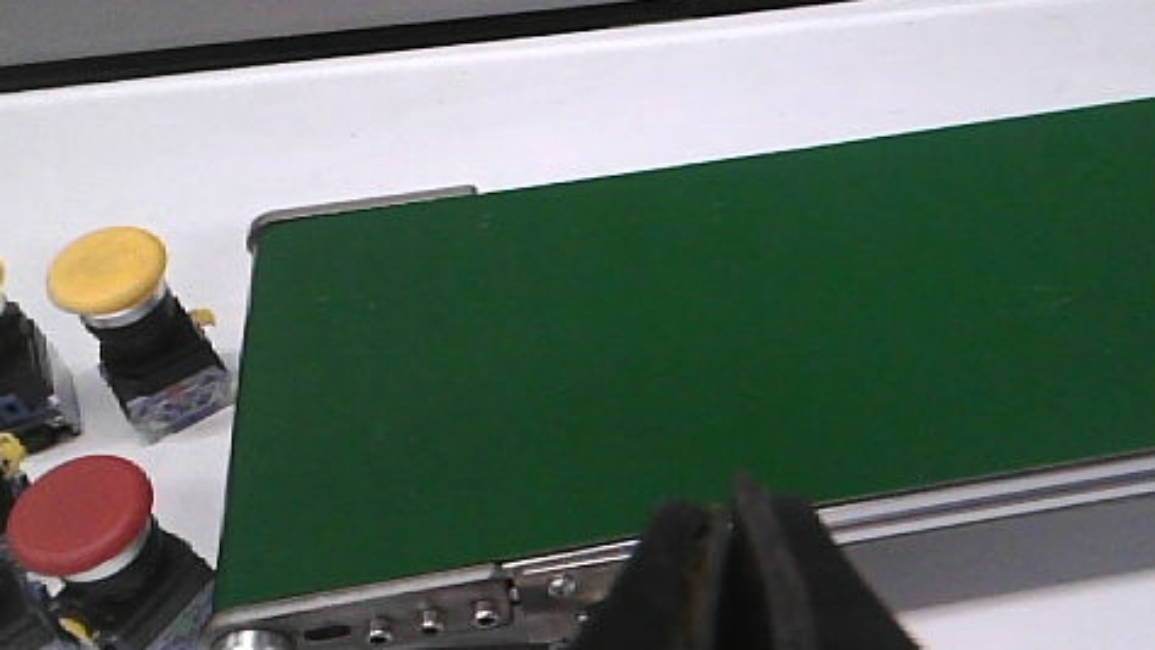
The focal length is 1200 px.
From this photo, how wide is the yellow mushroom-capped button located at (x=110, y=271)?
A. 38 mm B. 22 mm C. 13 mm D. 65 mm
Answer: A
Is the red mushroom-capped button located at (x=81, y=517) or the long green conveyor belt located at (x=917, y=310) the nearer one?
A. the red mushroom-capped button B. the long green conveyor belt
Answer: A
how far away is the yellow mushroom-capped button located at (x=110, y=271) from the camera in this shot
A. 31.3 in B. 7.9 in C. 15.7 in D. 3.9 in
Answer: C
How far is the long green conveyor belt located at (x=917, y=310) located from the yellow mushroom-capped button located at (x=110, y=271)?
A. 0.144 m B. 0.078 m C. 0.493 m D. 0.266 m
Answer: D
